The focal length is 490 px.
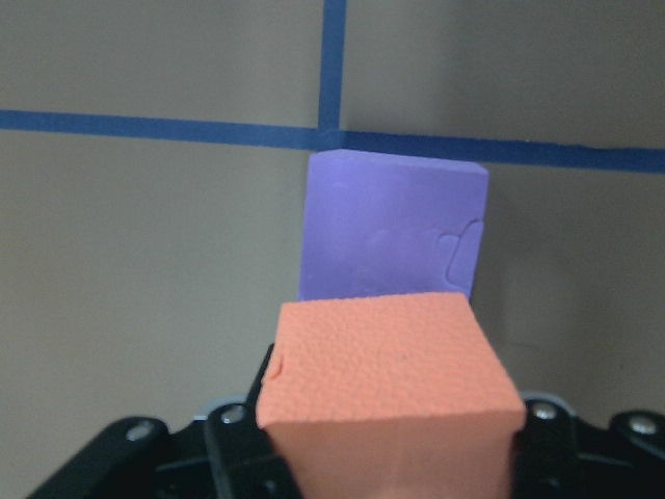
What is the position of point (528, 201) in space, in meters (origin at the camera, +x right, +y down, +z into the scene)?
(0.080, -0.020, 0.208)

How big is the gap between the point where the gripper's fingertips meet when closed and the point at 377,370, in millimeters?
43

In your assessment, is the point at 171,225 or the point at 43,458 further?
the point at 43,458

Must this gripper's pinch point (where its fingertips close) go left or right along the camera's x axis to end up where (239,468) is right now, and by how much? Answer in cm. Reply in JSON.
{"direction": "left", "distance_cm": 3.0}

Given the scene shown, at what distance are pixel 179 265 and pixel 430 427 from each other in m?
0.176

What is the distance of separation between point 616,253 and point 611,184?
2.9 cm

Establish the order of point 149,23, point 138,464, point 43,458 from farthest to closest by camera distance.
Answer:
point 43,458, point 149,23, point 138,464

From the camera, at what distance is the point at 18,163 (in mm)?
253

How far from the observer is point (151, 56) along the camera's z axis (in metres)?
0.226

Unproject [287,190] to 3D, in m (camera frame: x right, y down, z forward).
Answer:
(-0.025, -0.027, 0.228)

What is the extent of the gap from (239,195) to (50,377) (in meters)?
0.159

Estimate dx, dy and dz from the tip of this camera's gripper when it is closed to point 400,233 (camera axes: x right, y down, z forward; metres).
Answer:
(0.008, -0.043, 0.002)

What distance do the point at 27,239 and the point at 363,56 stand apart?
0.201 metres

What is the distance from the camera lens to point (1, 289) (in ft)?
0.888

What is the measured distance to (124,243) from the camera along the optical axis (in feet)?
0.820

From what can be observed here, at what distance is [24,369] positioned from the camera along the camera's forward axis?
27.9 centimetres

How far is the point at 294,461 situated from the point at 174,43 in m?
0.203

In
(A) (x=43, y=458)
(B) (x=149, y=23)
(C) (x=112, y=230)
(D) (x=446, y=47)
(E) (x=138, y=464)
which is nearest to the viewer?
(E) (x=138, y=464)

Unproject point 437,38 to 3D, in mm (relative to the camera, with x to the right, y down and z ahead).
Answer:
(40, -87, 202)

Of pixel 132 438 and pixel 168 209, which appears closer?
pixel 132 438

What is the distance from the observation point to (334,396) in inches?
4.33

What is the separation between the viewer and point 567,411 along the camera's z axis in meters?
0.109

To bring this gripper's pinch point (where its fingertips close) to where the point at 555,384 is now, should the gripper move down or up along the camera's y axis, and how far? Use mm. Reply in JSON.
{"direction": "down", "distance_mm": 24}

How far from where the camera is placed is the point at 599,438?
0.099 m

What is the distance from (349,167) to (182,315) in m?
0.140

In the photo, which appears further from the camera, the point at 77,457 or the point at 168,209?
the point at 168,209

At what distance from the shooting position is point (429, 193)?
0.157 m
